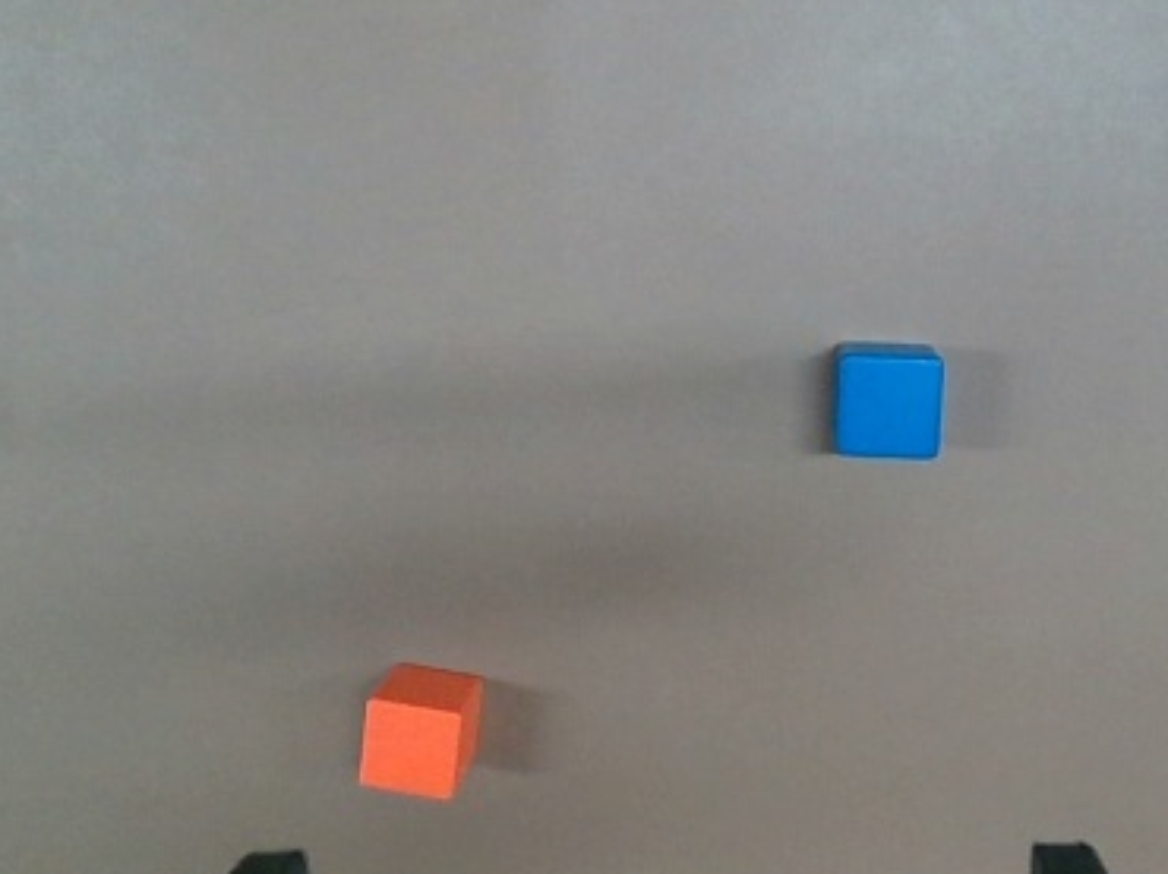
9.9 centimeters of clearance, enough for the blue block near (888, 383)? Yes.
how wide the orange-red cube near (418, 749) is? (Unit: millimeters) Close to 56 millimeters.
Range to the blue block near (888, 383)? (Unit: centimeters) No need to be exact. Somewhere near 58 centimeters.
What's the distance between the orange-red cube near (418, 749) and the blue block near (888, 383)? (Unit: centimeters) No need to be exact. 31 centimeters
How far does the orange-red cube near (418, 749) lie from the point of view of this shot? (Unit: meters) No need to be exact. Depth: 0.63 meters.
